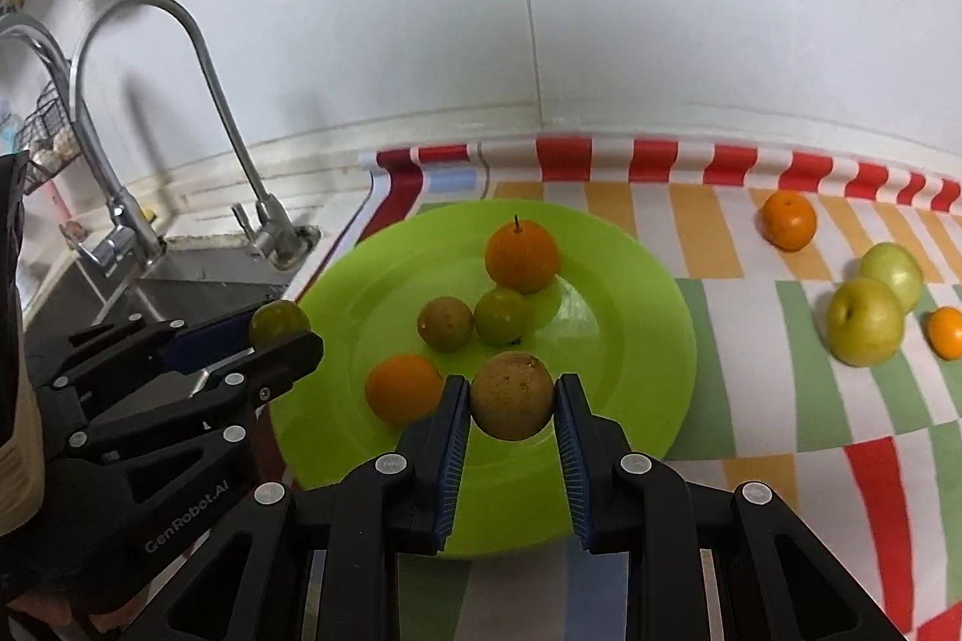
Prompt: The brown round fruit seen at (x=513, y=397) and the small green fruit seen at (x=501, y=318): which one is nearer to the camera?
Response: brown round fruit

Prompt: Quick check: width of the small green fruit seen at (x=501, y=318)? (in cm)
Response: 2.7

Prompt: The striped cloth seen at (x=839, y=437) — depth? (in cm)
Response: 14.2

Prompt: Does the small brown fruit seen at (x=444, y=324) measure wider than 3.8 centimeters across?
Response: no

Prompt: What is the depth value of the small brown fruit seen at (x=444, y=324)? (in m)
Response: 0.196

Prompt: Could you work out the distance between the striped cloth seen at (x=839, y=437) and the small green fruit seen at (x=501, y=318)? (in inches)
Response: 7.3

